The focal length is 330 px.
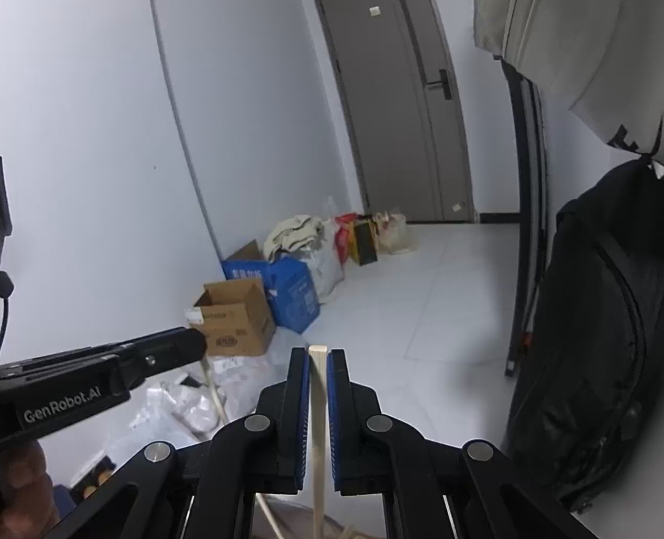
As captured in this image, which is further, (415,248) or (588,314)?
(415,248)

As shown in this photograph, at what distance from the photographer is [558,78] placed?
14.2 centimetres

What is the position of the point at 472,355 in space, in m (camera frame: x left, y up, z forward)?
(-0.498, -0.300, 1.046)

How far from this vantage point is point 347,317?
144.0cm

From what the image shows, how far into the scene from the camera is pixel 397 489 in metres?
0.056

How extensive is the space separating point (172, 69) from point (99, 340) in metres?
1.052

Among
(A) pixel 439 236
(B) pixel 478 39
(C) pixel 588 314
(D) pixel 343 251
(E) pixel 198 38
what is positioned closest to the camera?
(B) pixel 478 39

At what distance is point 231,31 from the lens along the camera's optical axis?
49.60 inches

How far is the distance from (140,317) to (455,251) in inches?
64.76

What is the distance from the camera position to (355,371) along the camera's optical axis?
1114mm

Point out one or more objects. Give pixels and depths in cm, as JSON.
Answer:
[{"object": "wooden chopstick", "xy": [318, 435], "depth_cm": 11.3}]

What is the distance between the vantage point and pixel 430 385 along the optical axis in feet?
3.210

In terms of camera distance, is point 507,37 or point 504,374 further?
point 504,374

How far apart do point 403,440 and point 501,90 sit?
7.328 feet

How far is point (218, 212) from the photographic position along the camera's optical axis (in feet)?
4.248

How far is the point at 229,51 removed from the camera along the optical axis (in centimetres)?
127.1

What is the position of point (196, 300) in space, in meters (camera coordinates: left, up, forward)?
(0.524, -0.120, 1.180)

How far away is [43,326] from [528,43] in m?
1.119
